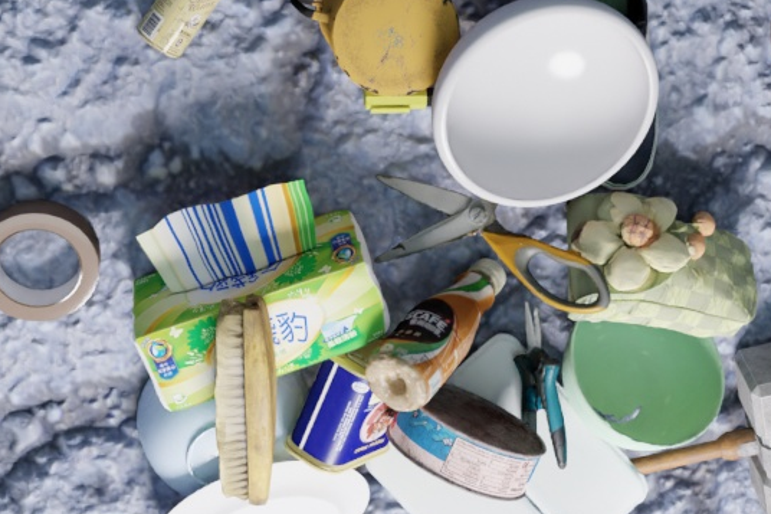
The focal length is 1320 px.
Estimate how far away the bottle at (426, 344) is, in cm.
109.3
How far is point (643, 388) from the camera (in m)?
1.135
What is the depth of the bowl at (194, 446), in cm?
112.5
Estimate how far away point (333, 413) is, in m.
1.094
